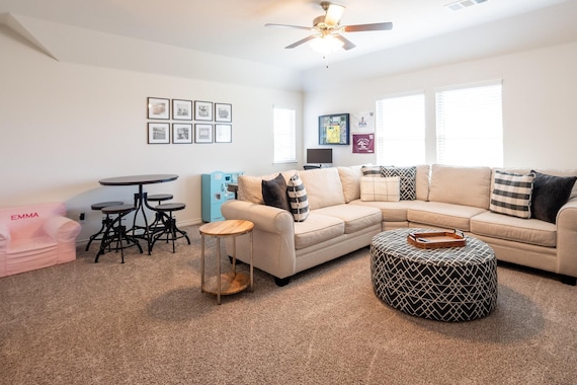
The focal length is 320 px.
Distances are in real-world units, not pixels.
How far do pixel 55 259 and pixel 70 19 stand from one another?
2722 mm

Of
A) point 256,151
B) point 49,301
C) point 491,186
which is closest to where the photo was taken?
point 49,301

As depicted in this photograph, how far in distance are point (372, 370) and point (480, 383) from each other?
0.56 meters

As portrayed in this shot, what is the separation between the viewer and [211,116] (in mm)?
5597

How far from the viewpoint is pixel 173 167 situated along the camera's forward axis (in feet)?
17.3

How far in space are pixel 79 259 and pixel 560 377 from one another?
4.45 m

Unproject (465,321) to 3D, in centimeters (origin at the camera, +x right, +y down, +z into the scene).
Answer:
(126, 92, 226)

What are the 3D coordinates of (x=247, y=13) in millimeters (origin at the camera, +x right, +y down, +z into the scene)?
(-461, -2033, 3700)

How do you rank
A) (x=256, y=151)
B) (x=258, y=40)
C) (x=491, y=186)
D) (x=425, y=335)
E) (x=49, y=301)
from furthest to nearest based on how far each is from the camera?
(x=256, y=151)
(x=258, y=40)
(x=491, y=186)
(x=49, y=301)
(x=425, y=335)

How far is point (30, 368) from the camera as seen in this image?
1975mm

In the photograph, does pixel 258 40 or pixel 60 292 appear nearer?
pixel 60 292

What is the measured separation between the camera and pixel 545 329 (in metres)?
2.14

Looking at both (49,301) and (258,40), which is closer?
(49,301)

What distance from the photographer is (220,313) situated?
2.53 meters

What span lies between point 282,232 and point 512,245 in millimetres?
2281

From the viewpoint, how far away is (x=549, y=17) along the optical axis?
3.54 m

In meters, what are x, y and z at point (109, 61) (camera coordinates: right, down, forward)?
(-2.40, -1.76, 4.47)

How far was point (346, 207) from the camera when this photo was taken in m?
4.10

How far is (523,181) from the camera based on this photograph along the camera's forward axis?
331cm

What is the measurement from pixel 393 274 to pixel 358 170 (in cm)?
254

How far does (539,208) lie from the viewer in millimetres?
3177

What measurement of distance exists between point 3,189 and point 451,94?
19.7 feet

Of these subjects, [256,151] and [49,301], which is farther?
[256,151]
